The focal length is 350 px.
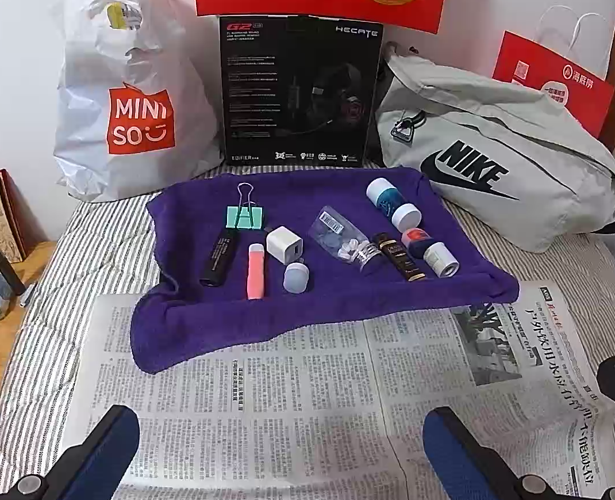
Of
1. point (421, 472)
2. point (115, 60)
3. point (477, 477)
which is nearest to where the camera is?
point (477, 477)

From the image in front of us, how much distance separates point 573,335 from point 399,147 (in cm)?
35.4

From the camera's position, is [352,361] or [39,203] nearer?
[352,361]

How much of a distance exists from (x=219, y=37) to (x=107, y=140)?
204mm

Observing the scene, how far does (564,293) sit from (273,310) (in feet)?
1.280

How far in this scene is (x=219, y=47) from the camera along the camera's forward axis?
1.385 ft

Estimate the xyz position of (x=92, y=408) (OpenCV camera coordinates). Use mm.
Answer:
(-182, 128, 235)

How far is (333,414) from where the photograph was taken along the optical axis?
0.258m

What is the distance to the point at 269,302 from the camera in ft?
0.962

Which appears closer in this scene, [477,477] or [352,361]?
[477,477]

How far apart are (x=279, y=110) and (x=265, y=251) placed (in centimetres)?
21.8

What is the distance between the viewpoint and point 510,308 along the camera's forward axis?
35.3 centimetres

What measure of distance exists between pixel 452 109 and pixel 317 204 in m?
0.246

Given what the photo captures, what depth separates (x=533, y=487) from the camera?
0.057 metres

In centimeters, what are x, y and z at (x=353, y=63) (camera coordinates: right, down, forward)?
(6.5, -25.7, 43.1)

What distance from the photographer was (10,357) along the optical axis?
261 millimetres

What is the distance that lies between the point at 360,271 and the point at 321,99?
257 mm

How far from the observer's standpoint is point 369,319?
1.088 ft

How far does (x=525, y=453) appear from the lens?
0.221 metres

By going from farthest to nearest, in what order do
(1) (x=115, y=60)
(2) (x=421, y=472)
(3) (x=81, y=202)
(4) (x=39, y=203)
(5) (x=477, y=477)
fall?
(4) (x=39, y=203) > (3) (x=81, y=202) > (1) (x=115, y=60) > (2) (x=421, y=472) > (5) (x=477, y=477)

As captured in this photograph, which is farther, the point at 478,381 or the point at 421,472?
the point at 478,381

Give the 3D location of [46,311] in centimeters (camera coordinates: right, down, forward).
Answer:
(-28.9, 5.7, 30.9)

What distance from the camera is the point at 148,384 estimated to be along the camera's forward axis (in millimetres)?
261
